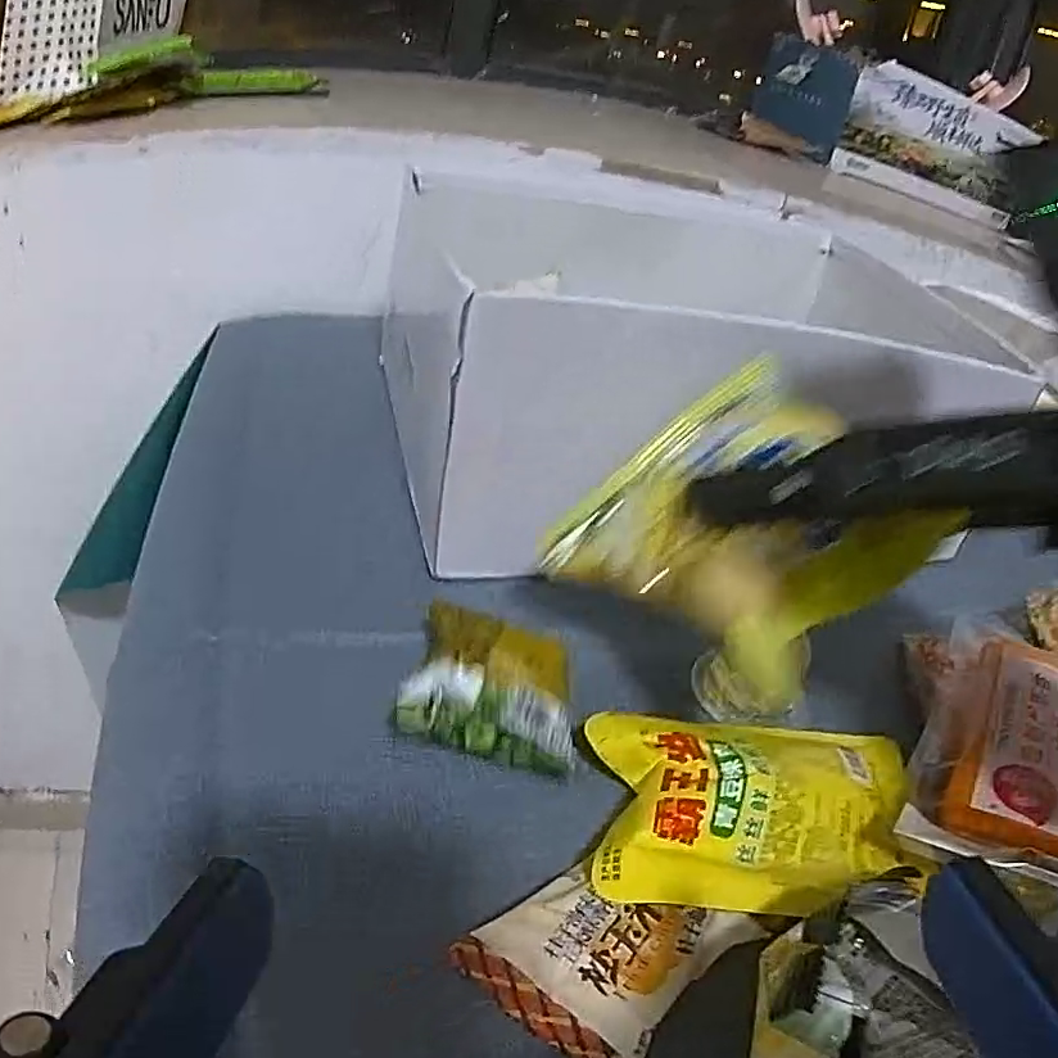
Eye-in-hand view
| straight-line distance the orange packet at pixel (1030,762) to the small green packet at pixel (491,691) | 18.4 cm |
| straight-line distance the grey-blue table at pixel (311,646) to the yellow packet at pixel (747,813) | 15.7 cm |
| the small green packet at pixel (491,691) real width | 5.1 cm |
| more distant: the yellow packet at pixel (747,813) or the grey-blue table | The grey-blue table |
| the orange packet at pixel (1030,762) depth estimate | 24.4 cm |
